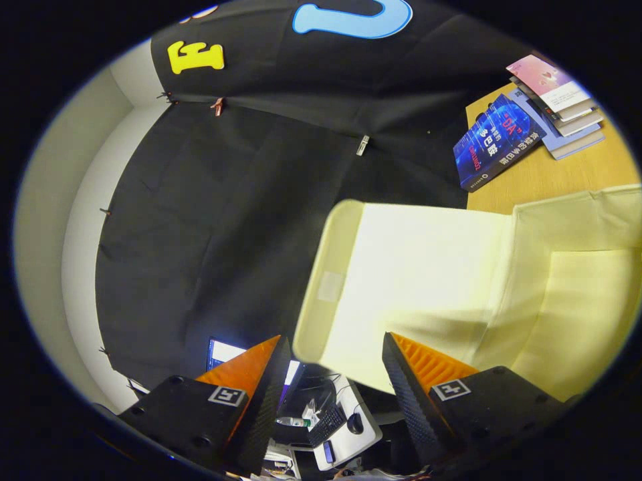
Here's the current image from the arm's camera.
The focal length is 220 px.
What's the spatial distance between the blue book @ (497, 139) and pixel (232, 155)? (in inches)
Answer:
Roughly 37.8 inches in a straight line.
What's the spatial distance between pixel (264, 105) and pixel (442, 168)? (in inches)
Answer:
Roughly 36.2 inches in a straight line.
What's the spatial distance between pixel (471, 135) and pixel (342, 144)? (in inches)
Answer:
Roughly 22.8 inches in a straight line.
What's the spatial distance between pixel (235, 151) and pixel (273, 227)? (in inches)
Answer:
Roughly 17.6 inches in a straight line.
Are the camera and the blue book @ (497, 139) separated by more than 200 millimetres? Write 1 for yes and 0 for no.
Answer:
1
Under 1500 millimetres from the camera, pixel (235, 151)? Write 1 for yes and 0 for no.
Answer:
1
